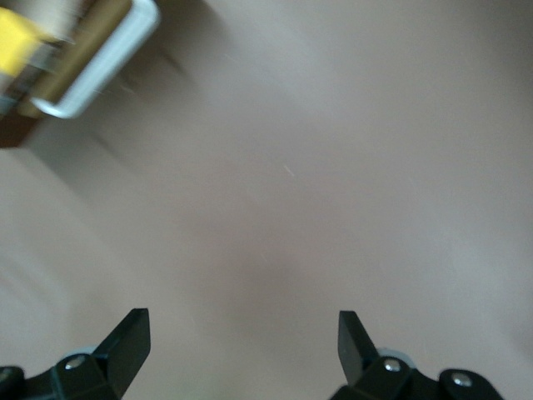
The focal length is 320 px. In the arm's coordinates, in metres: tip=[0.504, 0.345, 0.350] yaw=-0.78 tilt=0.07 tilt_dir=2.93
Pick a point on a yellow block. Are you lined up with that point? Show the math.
Yellow block: pixel (21, 35)
Going straight down, the gripper lands at: (272, 204)
Offset right in the image ~ -0.248 m
Offset up in the image ~ 0.204 m
Image right, in the arm's axes = (cos(yaw), sin(yaw)) = (cos(-0.78), sin(-0.78)) = (0.711, -0.703)
Image up, in the arm's axes = (-sin(yaw), cos(yaw)) = (0.703, 0.711)
Move = offset right * image right + offset up * image up = -0.248 * (0.711, -0.703) + 0.204 * (0.703, 0.711) = (-0.033, 0.319) m
Goal = tip + move = (0.504, 0.345) + (-0.033, 0.319) = (0.471, 0.664) m
Length of the move = sqrt((-0.033)**2 + 0.319**2) = 0.321 m
Lined up (within 0.02 m)? 0.321 >= 0.02, so no
